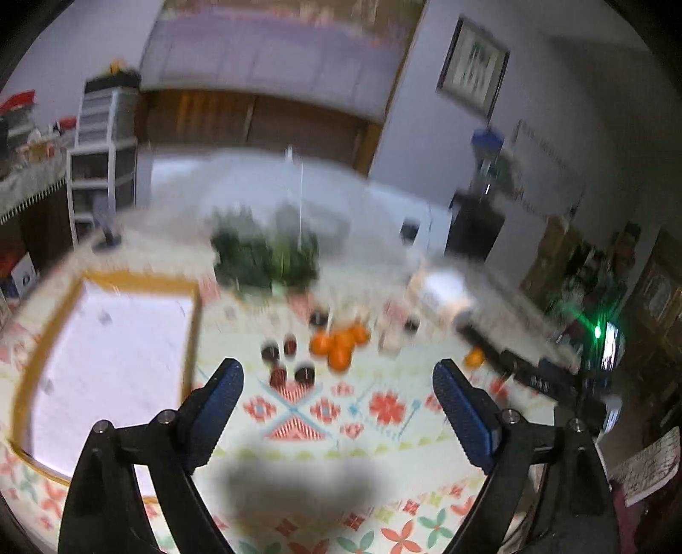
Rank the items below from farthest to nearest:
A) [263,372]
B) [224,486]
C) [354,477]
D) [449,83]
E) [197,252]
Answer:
[449,83], [197,252], [263,372], [354,477], [224,486]

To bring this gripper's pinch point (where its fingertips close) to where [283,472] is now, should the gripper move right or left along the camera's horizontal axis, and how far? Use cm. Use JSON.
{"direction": "left", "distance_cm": 5.5}

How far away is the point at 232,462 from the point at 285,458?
56mm

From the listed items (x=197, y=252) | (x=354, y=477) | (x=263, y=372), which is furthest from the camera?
(x=197, y=252)

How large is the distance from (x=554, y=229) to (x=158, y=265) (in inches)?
123.14

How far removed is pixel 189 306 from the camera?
0.36m

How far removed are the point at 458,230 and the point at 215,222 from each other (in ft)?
5.13

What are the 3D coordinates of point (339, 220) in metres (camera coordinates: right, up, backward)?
(0.004, 0.165, -0.625)

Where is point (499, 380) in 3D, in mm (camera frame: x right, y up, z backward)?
(312, -177, -414)

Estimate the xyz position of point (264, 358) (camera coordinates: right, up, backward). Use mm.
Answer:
(-96, -91, -323)

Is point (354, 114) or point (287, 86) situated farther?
point (354, 114)

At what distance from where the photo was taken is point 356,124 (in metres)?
1.40

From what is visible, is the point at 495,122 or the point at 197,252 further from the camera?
the point at 495,122

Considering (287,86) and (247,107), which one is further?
(247,107)

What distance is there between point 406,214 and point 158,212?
3.181ft

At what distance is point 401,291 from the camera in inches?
23.55

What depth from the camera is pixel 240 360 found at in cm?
31.8

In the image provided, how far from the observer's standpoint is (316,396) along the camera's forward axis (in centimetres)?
30.6

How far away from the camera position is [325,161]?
150.9cm

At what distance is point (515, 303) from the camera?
0.78 metres

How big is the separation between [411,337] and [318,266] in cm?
25.7

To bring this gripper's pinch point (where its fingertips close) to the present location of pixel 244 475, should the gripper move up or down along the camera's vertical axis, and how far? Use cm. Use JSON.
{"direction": "down", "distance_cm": 14.9}

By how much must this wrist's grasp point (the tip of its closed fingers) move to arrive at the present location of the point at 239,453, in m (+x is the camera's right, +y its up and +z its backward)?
(-0.101, -0.134, -0.086)

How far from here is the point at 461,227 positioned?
160.3cm

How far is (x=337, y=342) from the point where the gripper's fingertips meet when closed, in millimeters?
233

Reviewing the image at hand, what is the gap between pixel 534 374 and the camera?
0.640 ft

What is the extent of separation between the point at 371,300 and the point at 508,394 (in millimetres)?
338
